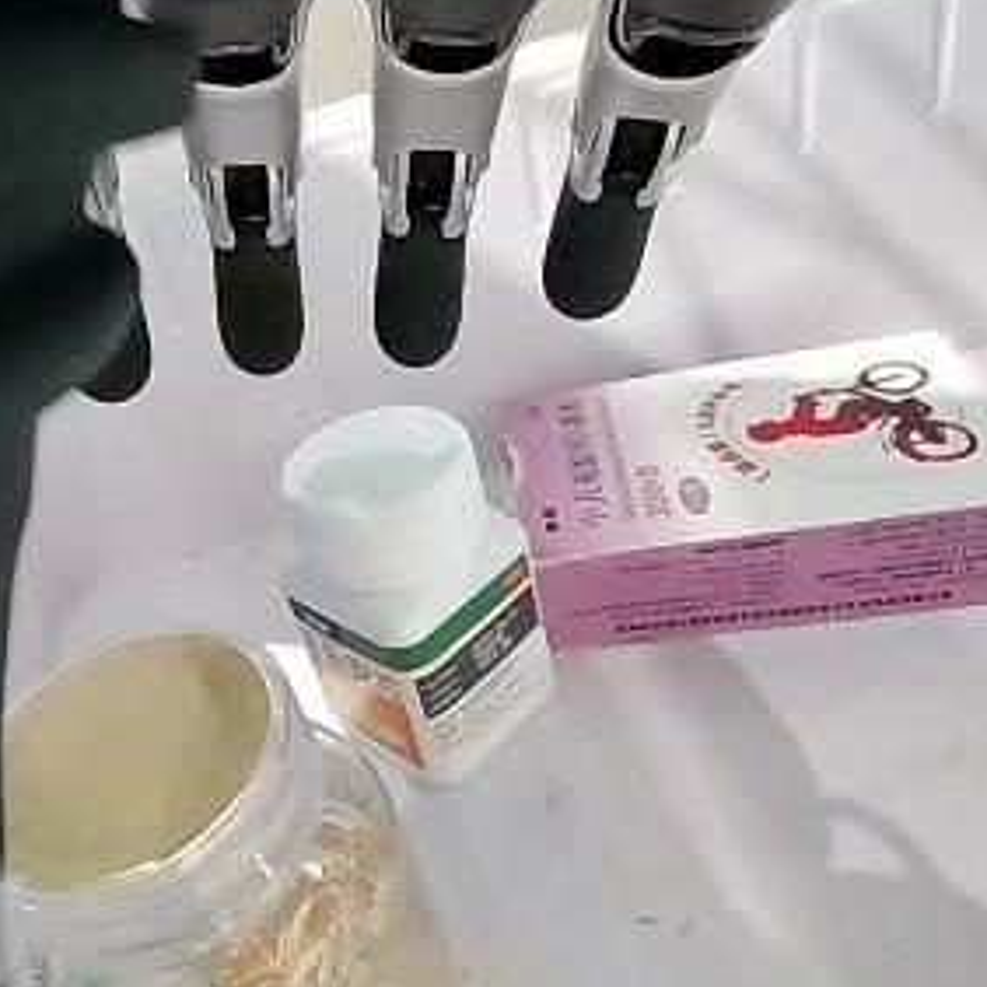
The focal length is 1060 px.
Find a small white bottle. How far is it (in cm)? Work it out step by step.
Pixel: (414, 575)
Edges: (306, 636), (528, 549)
Apparent size = sqrt((528 - 306)^2 + (636 - 549)^2) = 238 px
True size ≈ 4.9 cm
Depth = focal length * true size / apparent size = 1060 * 4.9 / 238 = 21.8 cm
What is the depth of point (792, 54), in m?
0.244
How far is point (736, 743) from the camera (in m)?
0.215
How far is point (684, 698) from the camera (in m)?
0.228
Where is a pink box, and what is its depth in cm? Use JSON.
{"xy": [834, 484], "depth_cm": 22.8}
